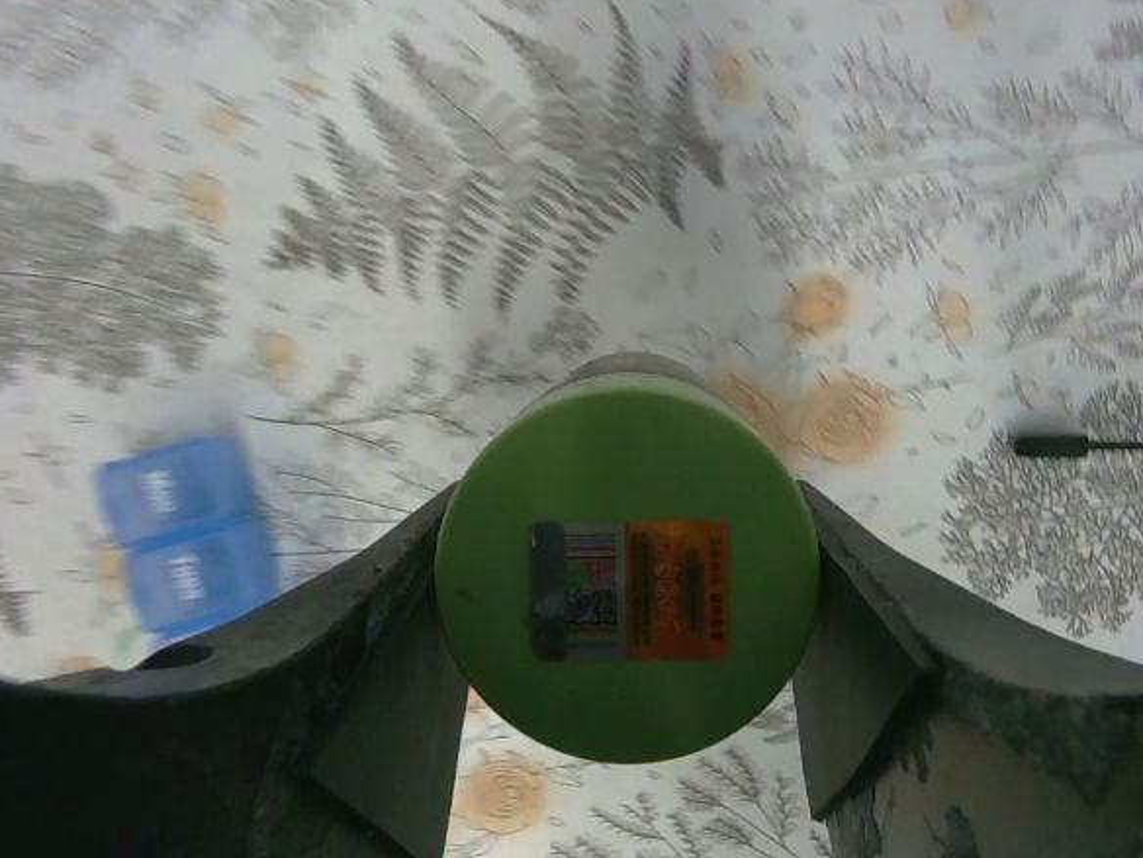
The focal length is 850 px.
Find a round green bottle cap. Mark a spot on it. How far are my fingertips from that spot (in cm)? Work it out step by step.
Where the fingertips would meet: at (629, 502), depth ≈ 14.9 cm
Round green bottle cap: at (629, 539), depth ≈ 10.9 cm
Forward = object depth - fingertip depth = 10.9 - 14.9 = -4.0 cm
Right of the fingertips ≈ 0.0 cm
Down from the fingertips ≈ 0.0 cm
Distance = √(forward² + right² + down²) = √((-4.0)² + 0.0² + 0.0²) = 4.0 cm
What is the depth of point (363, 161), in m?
0.285
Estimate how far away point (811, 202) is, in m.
0.282
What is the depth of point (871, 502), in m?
0.284
